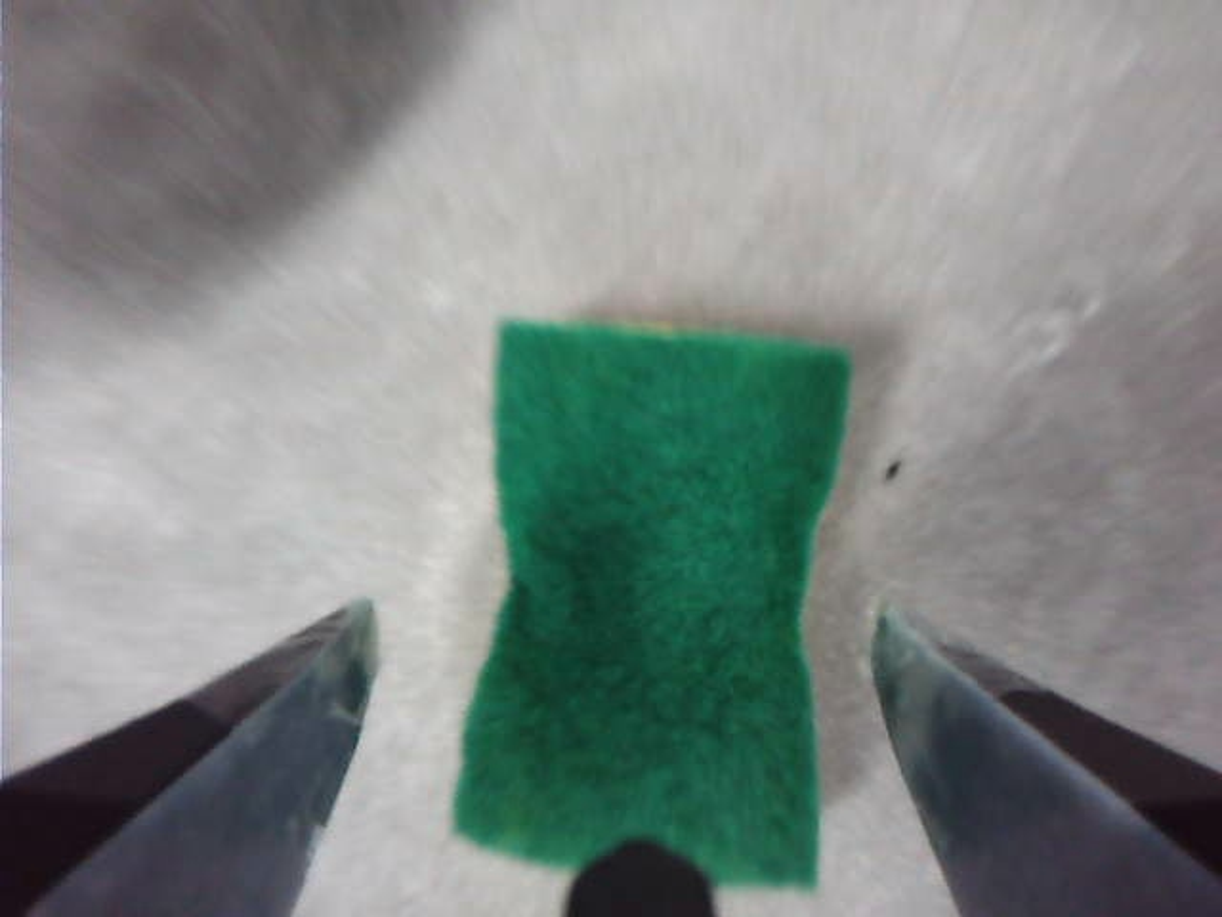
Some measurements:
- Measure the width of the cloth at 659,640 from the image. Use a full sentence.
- Measured across, the cloth at 659,640 comes to 0.057 meters.
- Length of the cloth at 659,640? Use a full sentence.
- At its longest, the cloth at 659,640 measures roughly 0.094 meters.
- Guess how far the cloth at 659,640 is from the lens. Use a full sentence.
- The cloth at 659,640 lies at roughly 0.161 meters from the camera.
